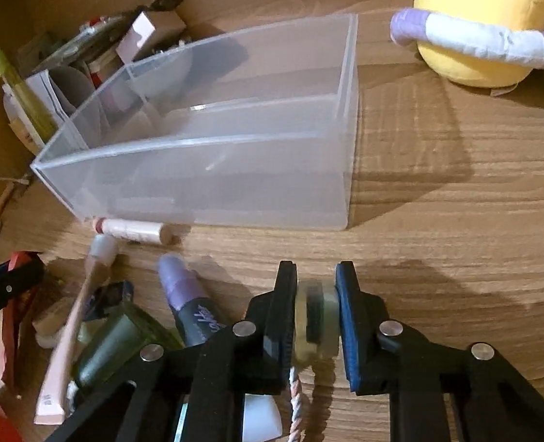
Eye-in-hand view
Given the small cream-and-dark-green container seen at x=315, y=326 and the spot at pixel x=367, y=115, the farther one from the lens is the spot at pixel x=367, y=115.
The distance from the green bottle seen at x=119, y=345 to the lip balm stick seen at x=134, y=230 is 10.2cm.
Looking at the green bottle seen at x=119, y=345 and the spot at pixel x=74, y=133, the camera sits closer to the green bottle seen at x=119, y=345.
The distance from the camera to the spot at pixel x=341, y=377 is 11.9cm.
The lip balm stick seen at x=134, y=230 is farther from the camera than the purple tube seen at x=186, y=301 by 5.9cm.
